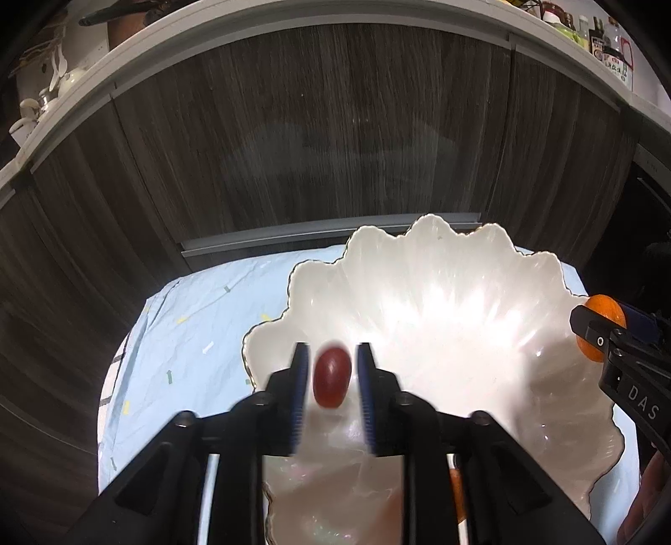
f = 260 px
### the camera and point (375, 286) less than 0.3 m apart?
yes

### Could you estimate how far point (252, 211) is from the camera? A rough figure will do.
roughly 0.40 m

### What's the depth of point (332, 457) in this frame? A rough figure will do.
roughly 0.15 m

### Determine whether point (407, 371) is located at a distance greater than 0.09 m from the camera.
yes

